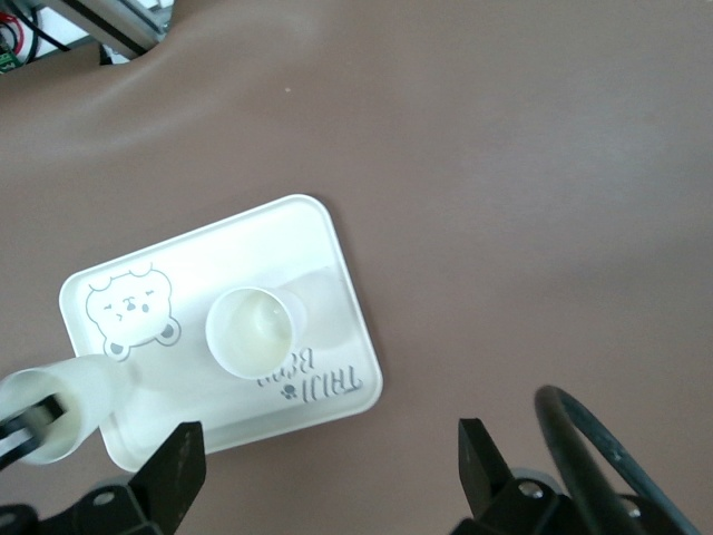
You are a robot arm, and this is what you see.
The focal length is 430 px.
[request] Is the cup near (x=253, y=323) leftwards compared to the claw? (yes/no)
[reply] yes
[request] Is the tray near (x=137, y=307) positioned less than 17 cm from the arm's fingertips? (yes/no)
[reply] no
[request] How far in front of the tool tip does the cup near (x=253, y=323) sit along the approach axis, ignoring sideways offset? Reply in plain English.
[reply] It's 27.3 cm.
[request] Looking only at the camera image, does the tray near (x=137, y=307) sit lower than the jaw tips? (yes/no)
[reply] No.
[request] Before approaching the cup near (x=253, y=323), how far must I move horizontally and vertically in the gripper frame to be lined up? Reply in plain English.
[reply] Shift 9.4 cm left and 2.7 cm down.
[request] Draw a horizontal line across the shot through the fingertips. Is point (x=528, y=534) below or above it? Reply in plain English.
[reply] Point (x=528, y=534) appears below the fingertips in the shot.
